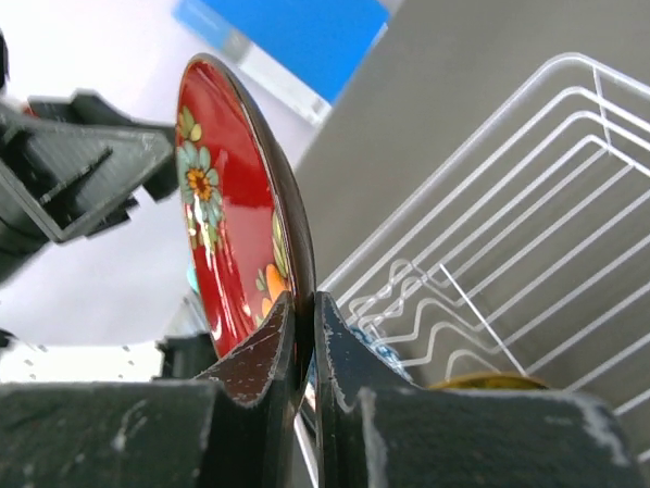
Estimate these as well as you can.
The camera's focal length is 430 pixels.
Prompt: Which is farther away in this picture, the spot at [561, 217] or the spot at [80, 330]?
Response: the spot at [80, 330]

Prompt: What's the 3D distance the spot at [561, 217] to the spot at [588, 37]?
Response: 225 mm

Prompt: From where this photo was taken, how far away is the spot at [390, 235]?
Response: 570 mm

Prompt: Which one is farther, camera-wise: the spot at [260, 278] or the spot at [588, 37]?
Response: the spot at [588, 37]

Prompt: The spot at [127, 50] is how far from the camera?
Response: 661 mm

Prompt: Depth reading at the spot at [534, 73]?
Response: 511 mm

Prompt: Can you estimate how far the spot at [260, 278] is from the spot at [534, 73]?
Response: 480 mm

